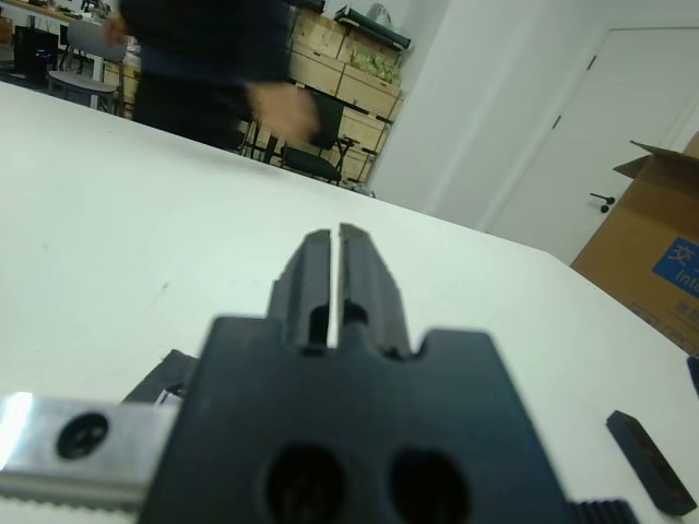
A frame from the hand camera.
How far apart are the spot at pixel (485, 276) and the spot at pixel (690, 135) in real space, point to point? roughly 86.9 in
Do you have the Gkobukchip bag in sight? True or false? false
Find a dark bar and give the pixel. (651, 460)
